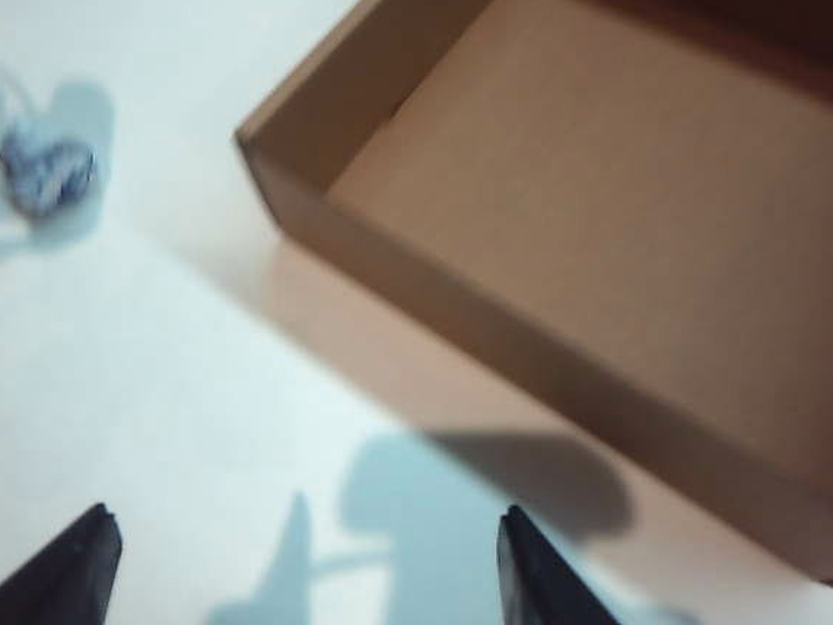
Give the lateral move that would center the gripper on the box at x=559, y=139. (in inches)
That's 3.0 inches right.
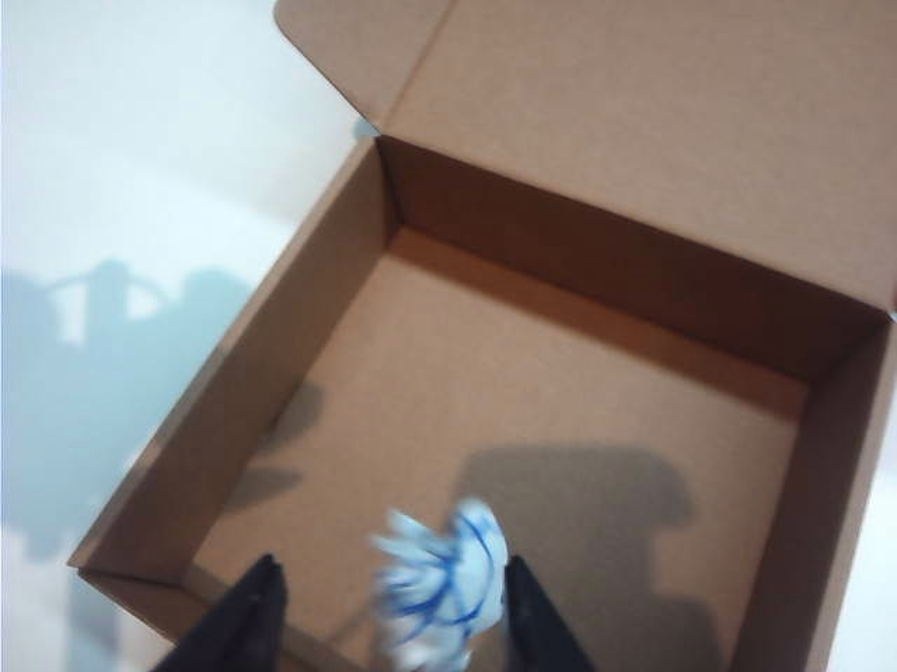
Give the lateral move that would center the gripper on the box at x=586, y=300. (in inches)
That's 2.5 inches right.
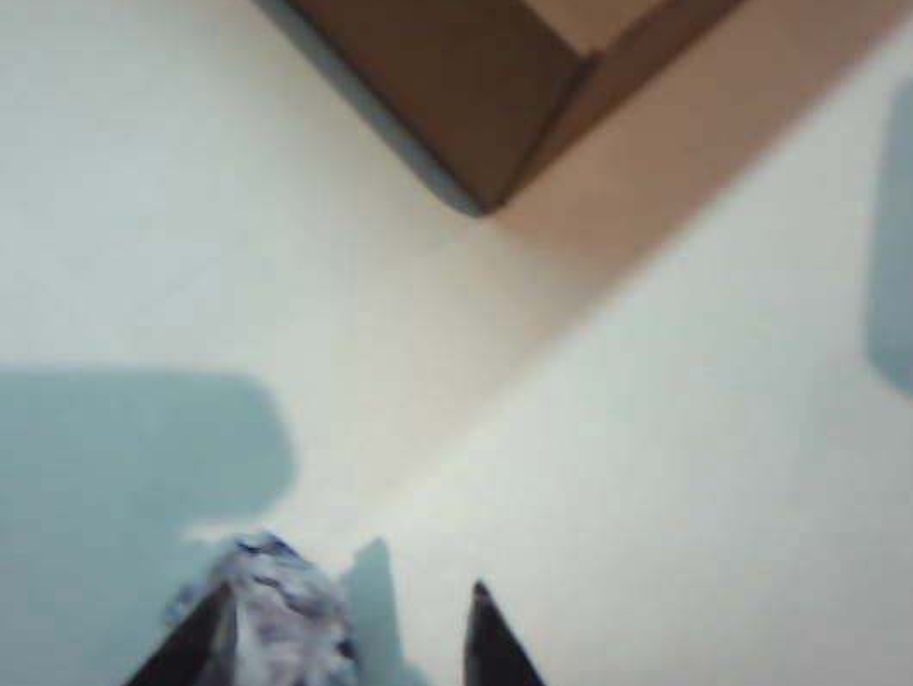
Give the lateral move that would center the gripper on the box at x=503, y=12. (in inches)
That's 0.8 inches right.
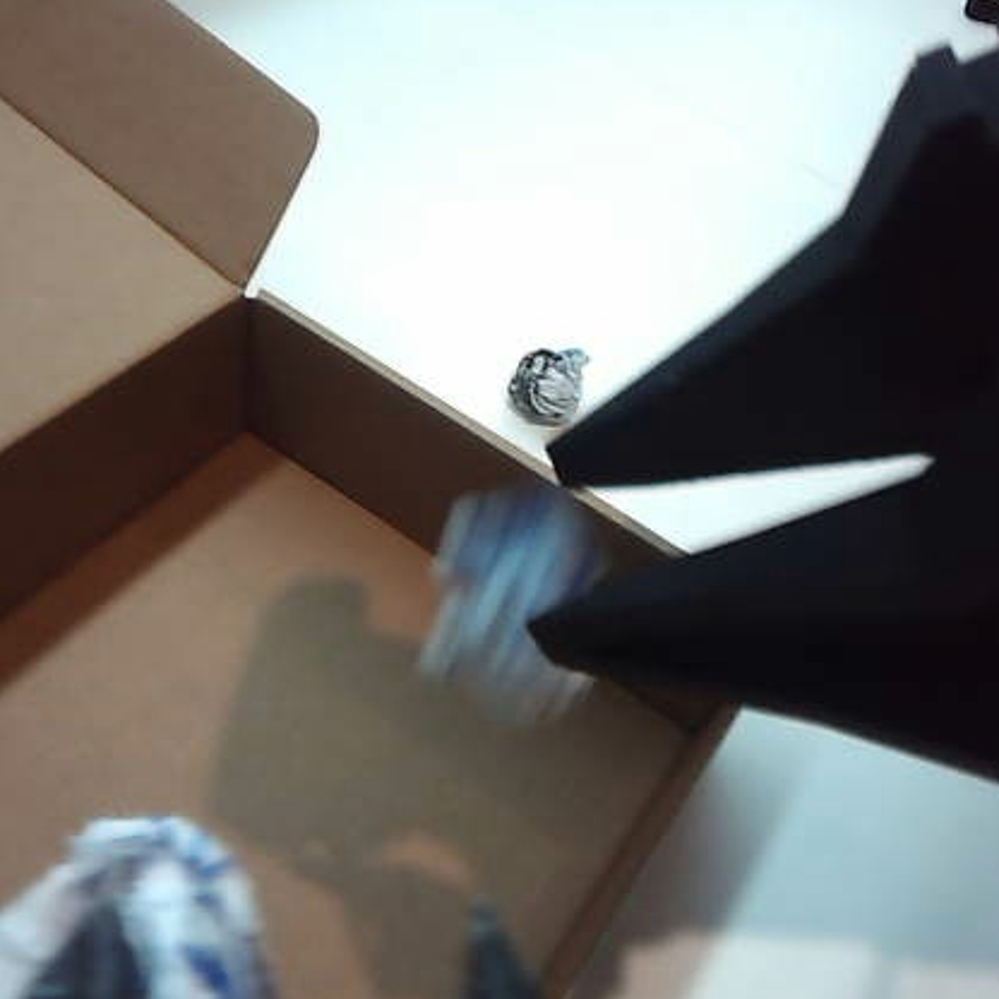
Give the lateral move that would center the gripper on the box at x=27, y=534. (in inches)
That's 3.9 inches left.
